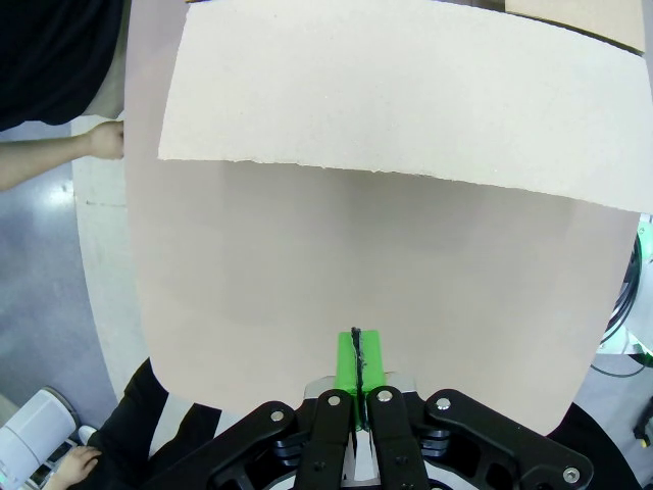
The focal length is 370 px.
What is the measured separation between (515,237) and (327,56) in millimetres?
260

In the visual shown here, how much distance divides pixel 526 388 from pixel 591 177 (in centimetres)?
31.7

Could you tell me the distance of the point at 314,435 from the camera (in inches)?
3.61

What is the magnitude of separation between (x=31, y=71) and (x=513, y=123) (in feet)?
1.72

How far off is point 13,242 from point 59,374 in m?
0.91

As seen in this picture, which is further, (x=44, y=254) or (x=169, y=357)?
(x=44, y=254)

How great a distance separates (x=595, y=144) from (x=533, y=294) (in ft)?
0.71

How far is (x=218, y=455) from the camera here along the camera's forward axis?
8.6cm

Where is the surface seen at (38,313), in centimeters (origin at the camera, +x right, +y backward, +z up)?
(-173.9, -174.5, -39.4)

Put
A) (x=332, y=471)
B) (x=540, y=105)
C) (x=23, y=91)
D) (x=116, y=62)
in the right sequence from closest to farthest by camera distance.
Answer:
1. (x=332, y=471)
2. (x=540, y=105)
3. (x=23, y=91)
4. (x=116, y=62)

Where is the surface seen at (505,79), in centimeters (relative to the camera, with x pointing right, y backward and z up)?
(11.2, -19.3, 10.5)

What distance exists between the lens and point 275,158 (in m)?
0.21

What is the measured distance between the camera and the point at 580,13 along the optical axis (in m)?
0.24

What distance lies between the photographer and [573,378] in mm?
383

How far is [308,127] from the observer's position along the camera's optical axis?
0.21 meters

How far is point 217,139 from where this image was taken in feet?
0.72

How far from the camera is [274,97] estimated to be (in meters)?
0.21

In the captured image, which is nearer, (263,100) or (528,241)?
(263,100)

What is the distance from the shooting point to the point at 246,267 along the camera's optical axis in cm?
40.4

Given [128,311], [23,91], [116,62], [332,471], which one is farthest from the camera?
[128,311]

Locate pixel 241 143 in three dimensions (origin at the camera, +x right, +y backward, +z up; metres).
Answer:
(-0.051, -0.218, 0.065)

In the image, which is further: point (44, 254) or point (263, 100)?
point (44, 254)

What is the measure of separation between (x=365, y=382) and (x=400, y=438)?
0.03 metres
